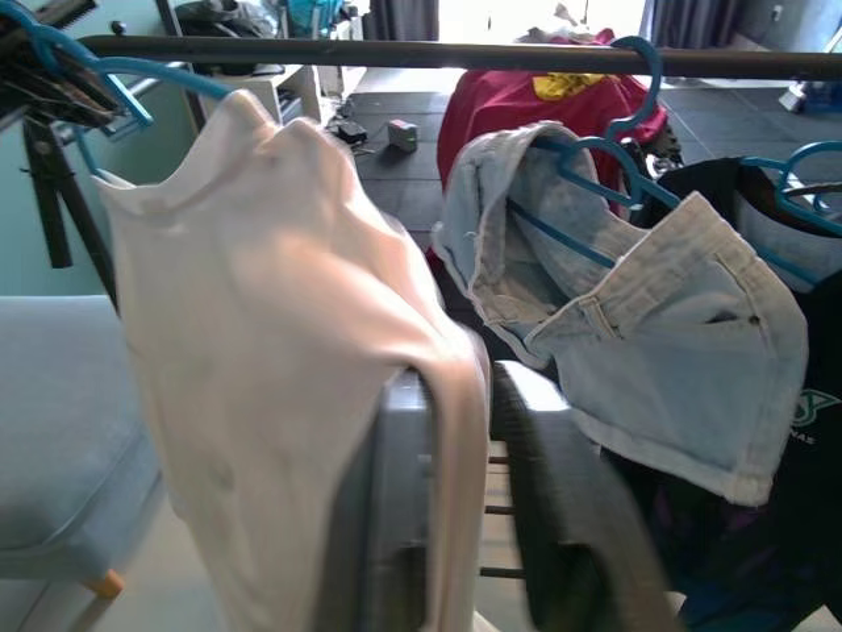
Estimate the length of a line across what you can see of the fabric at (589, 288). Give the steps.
Real span ≈ 30.5 cm
Edges: (443, 215), (798, 394)
Span in pixels = √((798 - 443)² + (394 - 215)²) = 398 px
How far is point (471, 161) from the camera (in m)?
0.438
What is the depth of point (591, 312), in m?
0.341
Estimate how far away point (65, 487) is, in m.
0.748
